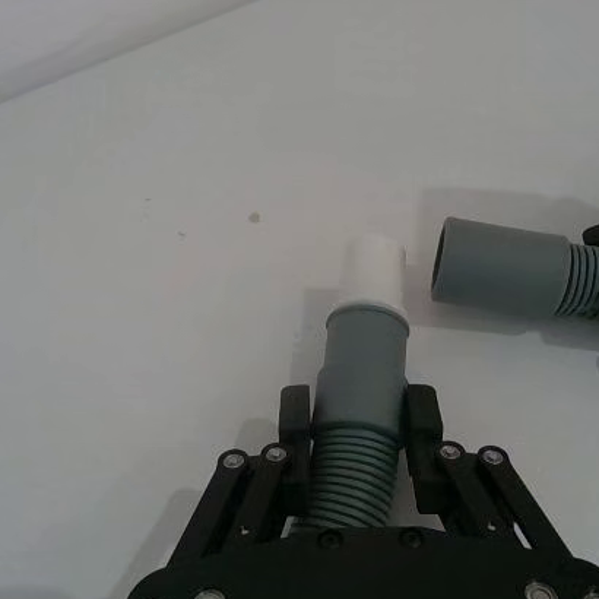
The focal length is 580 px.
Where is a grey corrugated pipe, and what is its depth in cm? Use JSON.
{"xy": [352, 484], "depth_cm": 14.0}
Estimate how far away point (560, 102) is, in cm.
26.8
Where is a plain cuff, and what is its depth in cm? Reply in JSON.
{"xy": [501, 266], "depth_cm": 16.6}
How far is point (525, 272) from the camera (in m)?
0.17
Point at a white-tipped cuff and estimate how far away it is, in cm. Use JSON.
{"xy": [364, 354], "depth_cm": 15.6}
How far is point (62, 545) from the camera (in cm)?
15.7
